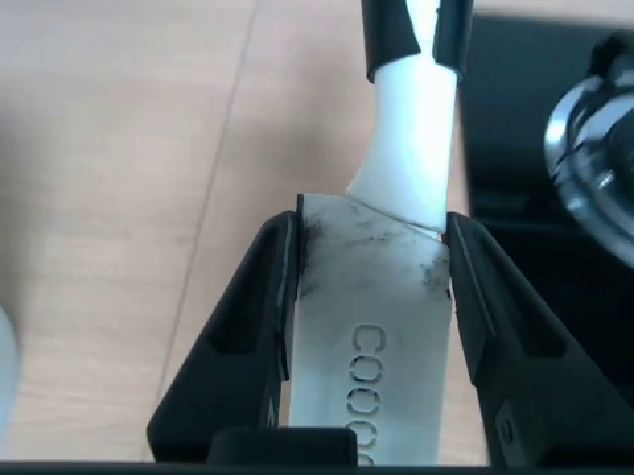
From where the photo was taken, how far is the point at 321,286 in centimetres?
12.5

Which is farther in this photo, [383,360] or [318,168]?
[318,168]

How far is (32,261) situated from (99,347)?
8.7cm

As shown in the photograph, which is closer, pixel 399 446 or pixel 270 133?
pixel 399 446

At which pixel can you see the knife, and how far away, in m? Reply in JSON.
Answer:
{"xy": [375, 356], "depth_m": 0.124}

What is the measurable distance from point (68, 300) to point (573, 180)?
403 millimetres

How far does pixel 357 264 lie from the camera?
0.124 meters

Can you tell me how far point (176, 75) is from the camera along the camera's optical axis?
41.5 centimetres

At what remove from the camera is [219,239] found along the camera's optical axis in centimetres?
33.4

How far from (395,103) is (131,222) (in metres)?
0.274

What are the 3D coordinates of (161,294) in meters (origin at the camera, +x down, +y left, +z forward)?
(0.041, 0.111, 0.312)

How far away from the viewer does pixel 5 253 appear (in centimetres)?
32.5

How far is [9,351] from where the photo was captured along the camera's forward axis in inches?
10.67

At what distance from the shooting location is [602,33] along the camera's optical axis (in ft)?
1.402

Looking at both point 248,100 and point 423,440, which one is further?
point 248,100

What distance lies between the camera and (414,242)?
4.88 inches

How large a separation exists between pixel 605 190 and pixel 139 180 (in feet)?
1.246

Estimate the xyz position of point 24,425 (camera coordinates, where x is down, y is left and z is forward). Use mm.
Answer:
(119, 184, 279)
